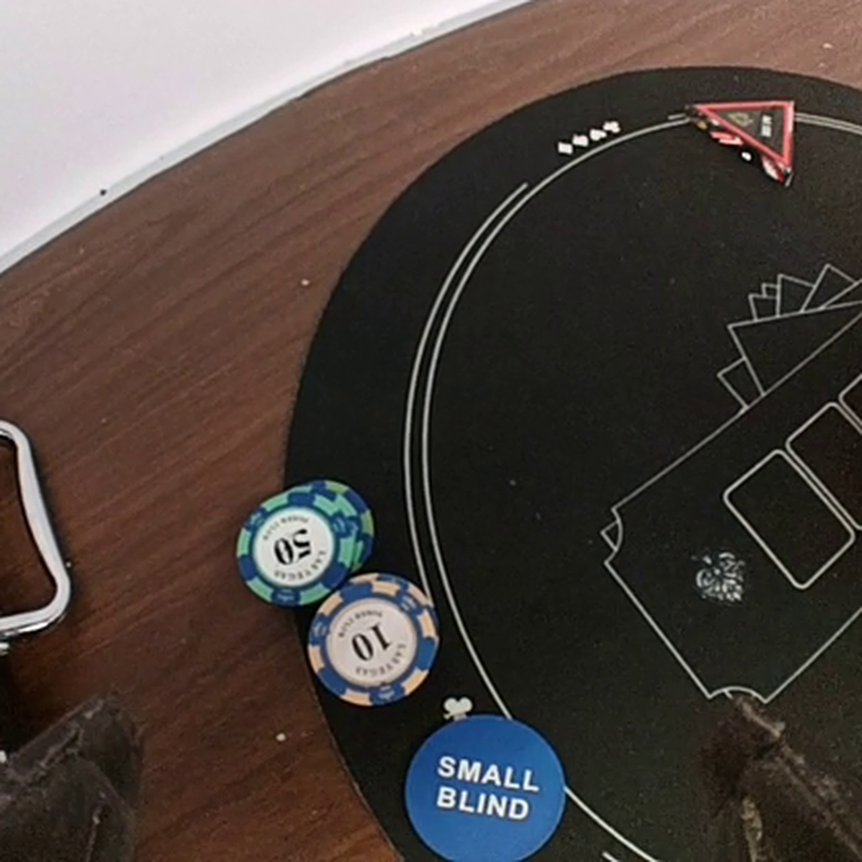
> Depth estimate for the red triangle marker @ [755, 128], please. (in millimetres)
319
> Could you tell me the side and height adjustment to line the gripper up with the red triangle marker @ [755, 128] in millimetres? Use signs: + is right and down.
176, -80
